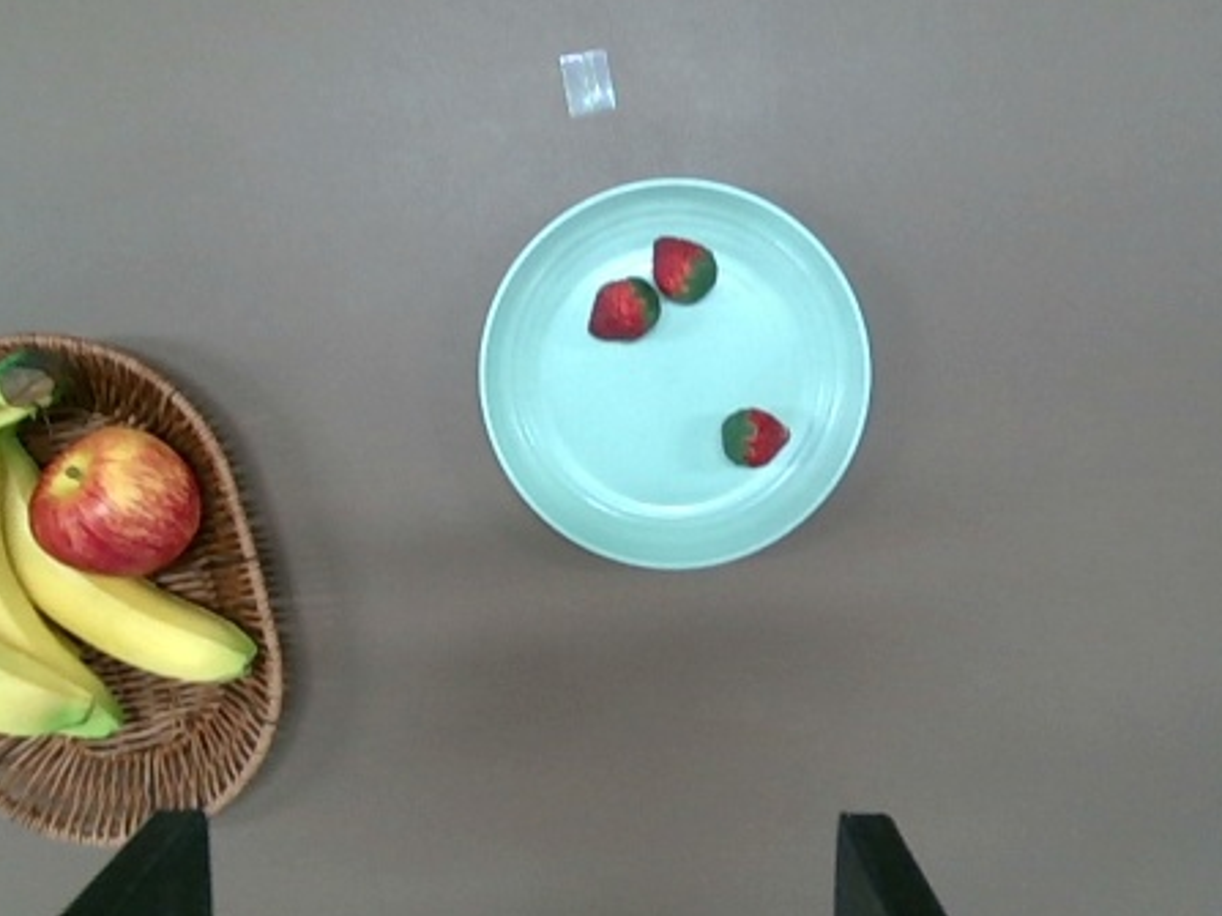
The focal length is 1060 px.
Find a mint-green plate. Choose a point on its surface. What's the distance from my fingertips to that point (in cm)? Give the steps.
Where the fingertips would meet: at (527, 836), depth ~ 16.4 cm
Mint-green plate: at (600, 425), depth ~ 55.7 cm
Forward = object depth - fingertip depth = 55.7 - 16.4 = 39.3 cm
Right of the fingertips ~ 1.4 cm
Down from the fingertips ~ -6.8 cm
Straight-line distance = sqrt(forward**2 + right**2 + down**2) = sqrt(39.3**2 + 1.4**2 + (-6.8)**2) = 39.9 cm
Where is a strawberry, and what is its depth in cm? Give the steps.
Location: (624, 313)
Opposite edges: (591, 308), (660, 308)
Size in the image = 660 - 591 = 69 px
Real size ~ 3.4 cm
Distance = focal length * real size / size in the image = 1060 * 3.4 / 69 = 52.2 cm
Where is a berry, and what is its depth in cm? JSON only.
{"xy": [753, 436], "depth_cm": 53.0}
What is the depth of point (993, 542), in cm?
56.7
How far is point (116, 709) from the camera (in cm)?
55.8
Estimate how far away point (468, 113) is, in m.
0.543
